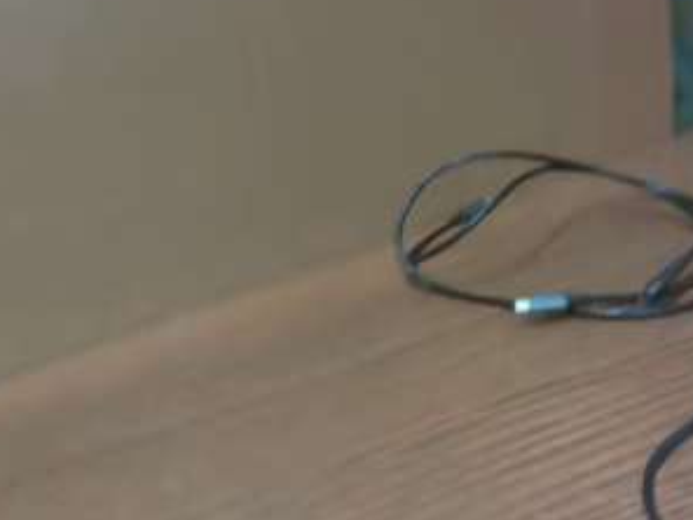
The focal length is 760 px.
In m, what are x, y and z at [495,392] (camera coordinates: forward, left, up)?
(0.442, -0.079, -0.074)

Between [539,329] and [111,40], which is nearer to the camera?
[539,329]

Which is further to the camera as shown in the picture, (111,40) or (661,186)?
(661,186)

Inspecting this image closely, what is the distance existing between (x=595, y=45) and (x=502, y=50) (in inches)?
3.21

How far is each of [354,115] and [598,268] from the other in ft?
0.712

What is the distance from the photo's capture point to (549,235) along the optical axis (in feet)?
1.993

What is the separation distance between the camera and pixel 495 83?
663 millimetres

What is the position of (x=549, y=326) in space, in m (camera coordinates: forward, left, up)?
(0.494, -0.119, -0.042)

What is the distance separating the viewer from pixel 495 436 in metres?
0.407

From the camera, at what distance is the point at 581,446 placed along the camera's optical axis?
389 mm

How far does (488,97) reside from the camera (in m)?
0.664

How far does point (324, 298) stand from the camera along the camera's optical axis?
59.7 cm

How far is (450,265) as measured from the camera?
59.8 centimetres

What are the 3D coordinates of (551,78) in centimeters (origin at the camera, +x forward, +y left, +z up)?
(67.8, -16.2, 14.7)

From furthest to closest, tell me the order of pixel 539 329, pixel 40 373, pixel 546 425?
1. pixel 40 373
2. pixel 539 329
3. pixel 546 425

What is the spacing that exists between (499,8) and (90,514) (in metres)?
0.490

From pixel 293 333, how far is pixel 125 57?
242mm

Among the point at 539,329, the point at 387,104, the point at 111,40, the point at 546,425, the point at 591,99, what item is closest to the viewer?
the point at 546,425

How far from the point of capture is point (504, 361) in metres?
0.468

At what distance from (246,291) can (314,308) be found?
0.082 metres

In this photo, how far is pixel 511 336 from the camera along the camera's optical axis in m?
0.492

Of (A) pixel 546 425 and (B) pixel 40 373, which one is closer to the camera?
(A) pixel 546 425

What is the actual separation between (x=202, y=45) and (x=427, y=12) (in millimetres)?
178
